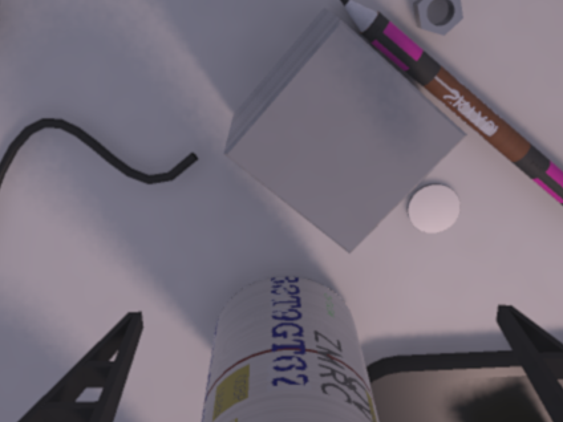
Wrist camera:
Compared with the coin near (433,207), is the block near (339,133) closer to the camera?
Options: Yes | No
Yes
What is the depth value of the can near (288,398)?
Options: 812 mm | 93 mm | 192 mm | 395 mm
192 mm
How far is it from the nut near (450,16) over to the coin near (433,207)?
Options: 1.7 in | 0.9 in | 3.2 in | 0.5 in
3.2 in
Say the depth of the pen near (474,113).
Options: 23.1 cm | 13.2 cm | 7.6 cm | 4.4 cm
23.1 cm
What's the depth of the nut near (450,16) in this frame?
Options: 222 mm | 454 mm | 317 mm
222 mm
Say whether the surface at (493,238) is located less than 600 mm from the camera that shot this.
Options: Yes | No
Yes
